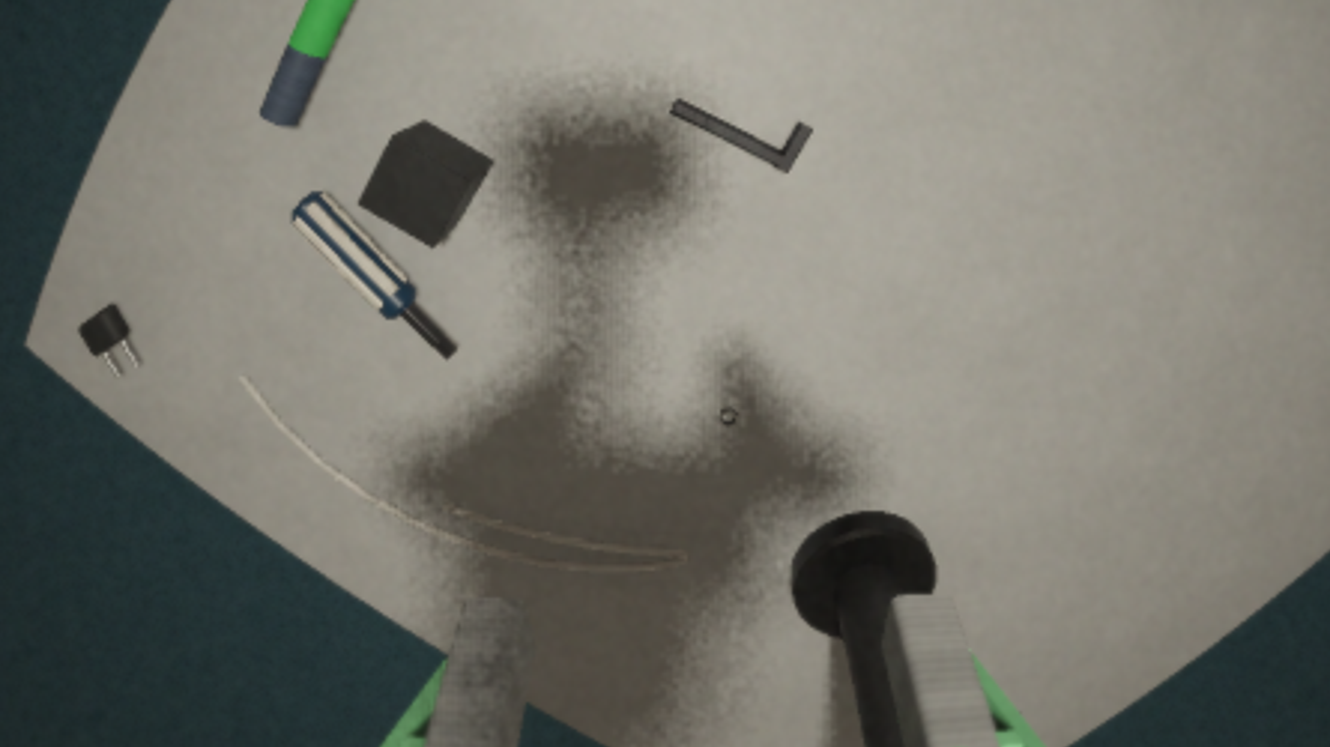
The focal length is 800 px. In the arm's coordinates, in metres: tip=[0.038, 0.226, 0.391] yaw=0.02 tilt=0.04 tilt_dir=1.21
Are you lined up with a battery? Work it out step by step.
Battery: at (306, 55)
Going straight down, the gripper lands at: (688, 159)
Gap right in the image ≈ -0.174 m
Gap up in the image ≈ 0.067 m
Image right, in the arm's axes = (cos(yaw), sin(yaw)) = (cos(0.02), sin(0.02)) = (1.000, 0.020)
Image up, in the arm's axes = (-sin(yaw), cos(yaw)) = (-0.020, 1.000)
Move = gap right · image right + gap up · image up = -0.174 · (1.000, 0.020) + 0.067 · (-0.020, 1.000) = (-0.175, 0.064) m
New position = tip + move = (0.038, 0.226) + (-0.175, 0.064) = (-0.137, 0.290) m
Distance to move = √((-0.175)² + 0.064²) = 0.186 m
Lined up (within 0.02 m)? 0.186 ≥ 0.02, so no
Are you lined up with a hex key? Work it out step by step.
Hex key: at (745, 138)
Going straight down, the gripper lands at: (688, 159)
Gap right in the image ≈ 0.026 m
Gap up in the image ≈ 0.010 m
Image right, in the arm's axes = (cos(yaw), sin(yaw)) = (cos(0.02), sin(0.02)) = (1.000, 0.020)
Image up, in the arm's axes = (-sin(yaw), cos(yaw)) = (-0.020, 1.000)
Move = gap right · image right + gap up · image up = 0.026 · (1.000, 0.020) + 0.010 · (-0.020, 1.000) = (0.026, 0.011) m
New position = tip + move = (0.038, 0.226) + (0.026, 0.011) = (0.064, 0.237) m
Distance to move = √(0.026² + 0.011²) = 0.028 m
Lined up (within 0.02 m)? 0.028 ≥ 0.02, so no
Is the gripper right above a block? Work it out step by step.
Block: at (425, 183)
Going straight down, the gripper lands at: (688, 159)
Gap right in the image ≈ -0.112 m
Gap up in the image ≈ 0.004 m
Image right, in the arm's axes = (cos(yaw), sin(yaw)) = (cos(0.02), sin(0.02)) = (1.000, 0.020)
Image up, in the arm's axes = (-sin(yaw), cos(yaw)) = (-0.020, 1.000)
Move = gap right · image right + gap up · image up = -0.112 · (1.000, 0.020) + 0.004 · (-0.020, 1.000) = (-0.112, 0.002) m
New position = tip + move = (0.038, 0.226) + (-0.112, 0.002) = (-0.074, 0.228) m
Distance to move = √((-0.112)² + 0.002²) = 0.112 m
Lined up (within 0.02 m)? 0.112 ≥ 0.02, so no
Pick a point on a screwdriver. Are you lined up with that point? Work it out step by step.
Screwdriver: at (363, 264)
Going straight down, the gripper lands at: (688, 159)
Gap right in the image ≈ -0.158 m
Gap up in the image ≈ -0.037 m
Image right, in the arm's axes = (cos(yaw), sin(yaw)) = (cos(0.02), sin(0.02)) = (1.000, 0.020)
Image up, in the arm's axes = (-sin(yaw), cos(yaw)) = (-0.020, 1.000)
Move = gap right · image right + gap up · image up = -0.158 · (1.000, 0.020) + (-0.037) · (-0.020, 1.000) = (-0.157, -0.040) m
New position = tip + move = (0.038, 0.226) + (-0.157, -0.040) = (-0.119, 0.186) m
Distance to move = √((-0.157)² + (-0.040)²) = 0.162 m
Lined up (within 0.02 m)? 0.162 ≥ 0.02, so no
